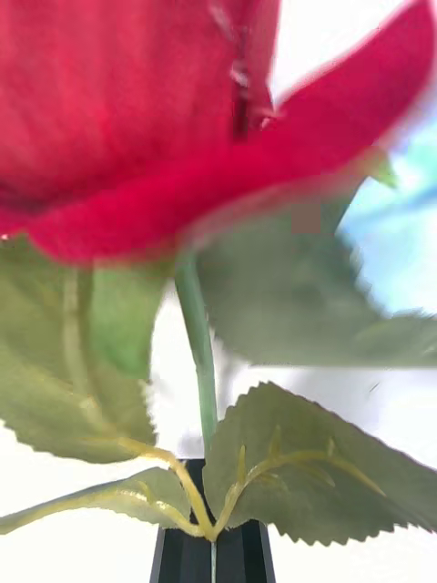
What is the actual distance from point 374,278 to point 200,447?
0.227ft

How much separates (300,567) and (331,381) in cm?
7.0

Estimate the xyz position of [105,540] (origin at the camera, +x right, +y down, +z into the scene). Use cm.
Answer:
(-3.6, 8.2, 11.6)

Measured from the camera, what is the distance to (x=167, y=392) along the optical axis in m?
0.101

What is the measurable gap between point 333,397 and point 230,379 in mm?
34

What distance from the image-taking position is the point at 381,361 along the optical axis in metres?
0.104

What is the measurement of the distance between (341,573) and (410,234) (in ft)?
0.378

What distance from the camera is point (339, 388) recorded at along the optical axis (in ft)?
0.351

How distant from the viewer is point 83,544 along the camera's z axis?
11.6 cm

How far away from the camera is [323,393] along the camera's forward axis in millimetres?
104

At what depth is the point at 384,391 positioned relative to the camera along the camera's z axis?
111 millimetres

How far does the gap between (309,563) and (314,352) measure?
0.081 meters

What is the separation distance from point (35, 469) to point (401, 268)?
4.92 inches

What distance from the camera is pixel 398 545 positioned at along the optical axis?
120mm

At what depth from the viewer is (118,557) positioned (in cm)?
11.7

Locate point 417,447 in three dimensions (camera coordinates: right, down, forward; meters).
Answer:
(0.065, 0.051, 0.115)

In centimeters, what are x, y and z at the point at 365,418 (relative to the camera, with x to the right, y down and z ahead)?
(4.7, 4.0, 11.2)

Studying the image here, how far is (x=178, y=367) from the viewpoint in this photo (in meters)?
0.098
